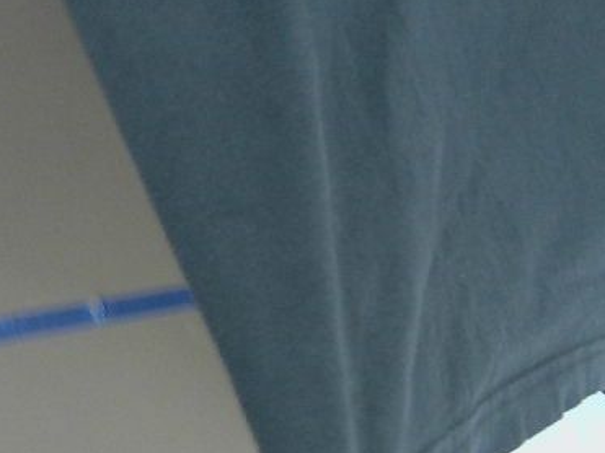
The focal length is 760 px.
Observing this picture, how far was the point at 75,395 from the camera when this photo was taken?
319 millimetres

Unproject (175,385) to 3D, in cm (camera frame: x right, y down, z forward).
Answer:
(-5.6, 7.0, 33.3)

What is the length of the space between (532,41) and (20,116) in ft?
0.722

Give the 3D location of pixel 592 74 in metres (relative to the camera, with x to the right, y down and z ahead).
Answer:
(0.132, -0.069, 0.348)

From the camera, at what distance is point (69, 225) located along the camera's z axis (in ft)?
1.036

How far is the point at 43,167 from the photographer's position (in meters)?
0.312

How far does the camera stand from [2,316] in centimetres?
30.8

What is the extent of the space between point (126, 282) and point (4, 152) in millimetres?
72

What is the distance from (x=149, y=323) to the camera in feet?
1.075

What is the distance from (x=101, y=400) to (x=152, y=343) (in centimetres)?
3.2

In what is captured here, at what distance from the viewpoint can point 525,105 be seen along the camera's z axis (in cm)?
33.0

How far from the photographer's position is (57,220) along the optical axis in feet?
1.032

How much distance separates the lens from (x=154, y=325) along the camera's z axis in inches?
12.93

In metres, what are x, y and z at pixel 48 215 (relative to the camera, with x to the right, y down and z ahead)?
(-0.105, -0.004, 0.313)

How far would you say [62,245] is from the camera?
0.315 m
